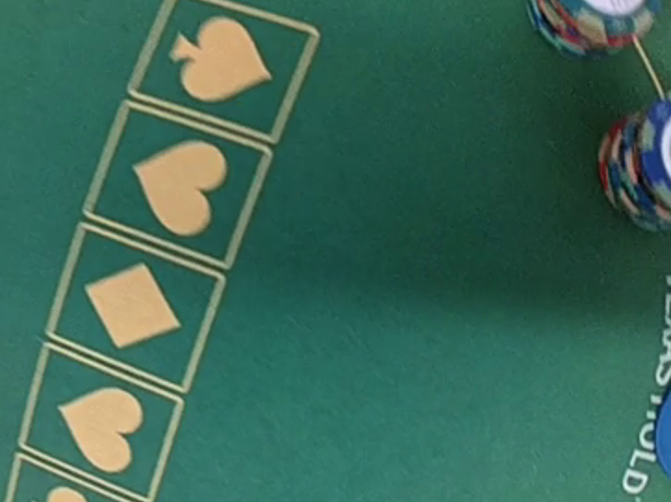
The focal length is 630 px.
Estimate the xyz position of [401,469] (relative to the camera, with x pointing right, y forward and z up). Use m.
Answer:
(0.023, 0.208, -0.075)

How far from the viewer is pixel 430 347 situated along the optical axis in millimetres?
208

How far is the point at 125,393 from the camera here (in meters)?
0.208

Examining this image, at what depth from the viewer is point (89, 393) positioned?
20.8cm

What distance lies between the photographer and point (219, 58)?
0.209m

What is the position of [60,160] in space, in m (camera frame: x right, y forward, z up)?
(-0.098, 0.209, 0.034)

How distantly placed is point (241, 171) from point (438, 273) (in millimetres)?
74

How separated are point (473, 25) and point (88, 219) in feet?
0.496

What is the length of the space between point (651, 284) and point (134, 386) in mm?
188

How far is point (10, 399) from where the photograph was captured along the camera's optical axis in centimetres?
20.8

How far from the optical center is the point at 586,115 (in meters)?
0.209

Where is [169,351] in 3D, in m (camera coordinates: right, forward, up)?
(-0.057, 0.208, -0.034)

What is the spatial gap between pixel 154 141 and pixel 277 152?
0.140ft

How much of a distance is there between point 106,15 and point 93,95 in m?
0.031

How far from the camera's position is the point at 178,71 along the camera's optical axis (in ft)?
0.687

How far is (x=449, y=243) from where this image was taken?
20.9 cm

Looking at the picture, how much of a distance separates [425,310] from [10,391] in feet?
0.505

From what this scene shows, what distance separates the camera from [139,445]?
20.8cm
